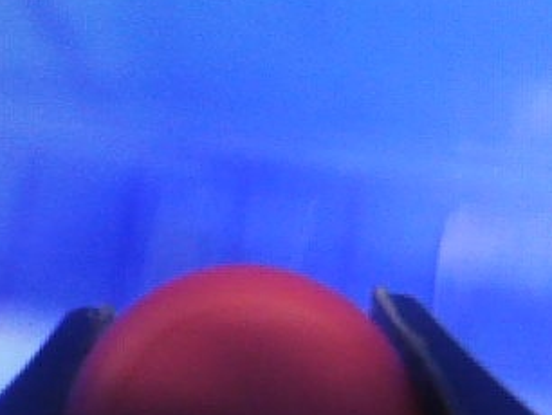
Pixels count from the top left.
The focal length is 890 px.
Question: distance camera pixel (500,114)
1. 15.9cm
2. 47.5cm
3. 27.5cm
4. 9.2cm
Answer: 1. 15.9cm

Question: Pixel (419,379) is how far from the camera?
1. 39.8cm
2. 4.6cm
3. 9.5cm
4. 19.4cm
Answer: 3. 9.5cm

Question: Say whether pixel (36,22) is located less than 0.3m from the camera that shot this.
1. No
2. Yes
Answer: 2. Yes

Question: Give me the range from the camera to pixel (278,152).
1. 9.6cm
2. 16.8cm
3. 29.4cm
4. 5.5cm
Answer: 2. 16.8cm

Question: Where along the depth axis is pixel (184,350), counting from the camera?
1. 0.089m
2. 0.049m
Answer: 1. 0.089m

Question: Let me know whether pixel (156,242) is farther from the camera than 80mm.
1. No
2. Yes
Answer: 2. Yes

